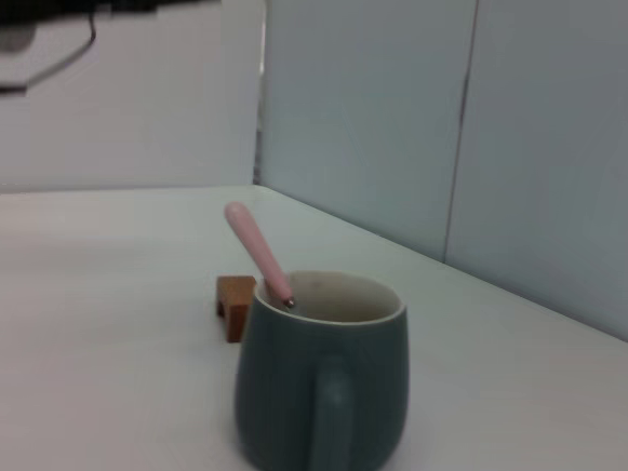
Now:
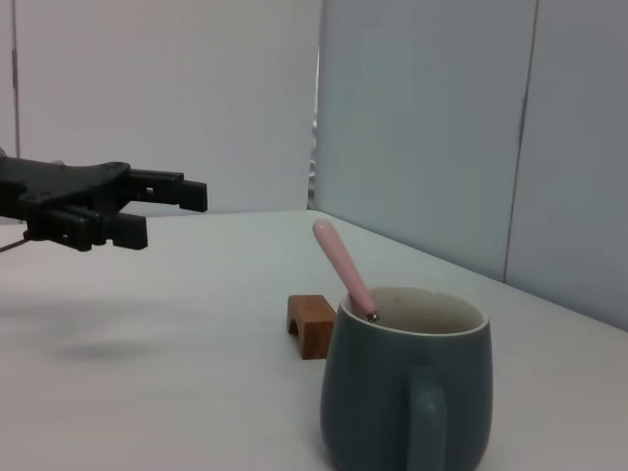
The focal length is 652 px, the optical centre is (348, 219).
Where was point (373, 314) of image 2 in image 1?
[289, 301]
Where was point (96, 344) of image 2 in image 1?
[9, 326]
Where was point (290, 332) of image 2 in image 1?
[218, 314]
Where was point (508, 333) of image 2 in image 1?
[441, 314]
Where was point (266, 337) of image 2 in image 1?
[192, 319]
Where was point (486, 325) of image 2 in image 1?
[403, 312]
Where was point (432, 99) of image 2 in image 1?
[377, 75]
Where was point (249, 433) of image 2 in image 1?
[161, 422]
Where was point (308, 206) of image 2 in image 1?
[254, 181]
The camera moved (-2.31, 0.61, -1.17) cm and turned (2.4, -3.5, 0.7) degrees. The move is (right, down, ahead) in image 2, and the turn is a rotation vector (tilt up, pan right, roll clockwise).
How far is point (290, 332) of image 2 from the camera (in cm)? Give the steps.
Same point in image 1: (218, 314)
Lens distortion: small
Corrected for the turn = (218, 314) rotated by (-2.4, 3.5, -0.7) degrees = (260, 342)
Parallax in x = 260 - 290 = -30 px
Pixels from centre = 260 - 348 = -88 px
Depth = (focal length × move right - pixels from centre × move ahead) / parallax = (652 × (-2.31) - (-88) × (-1.17)) / (-30) = (-1506.12 - 102.96) / (-30) = -1609.08 / (-30) = 53.6 cm
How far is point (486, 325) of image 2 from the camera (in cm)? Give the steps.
Same point in image 1: (403, 312)
Lens distortion: small
Corrected for the turn = (403, 312) rotated by (-2.4, 3.5, -0.7) degrees = (445, 340)
Parallax in x = 445 - 486 = -41 px
Pixels from centre = 445 - 348 = 97 px
Depth = (focal length × move right - pixels from centre × move ahead) / parallax = (652 × (-2.31) - 97 × (-1.17)) / (-41) = (-1506.12 - (-113.49)) / (-41) = -1392.63 / (-41) = 34.0 cm
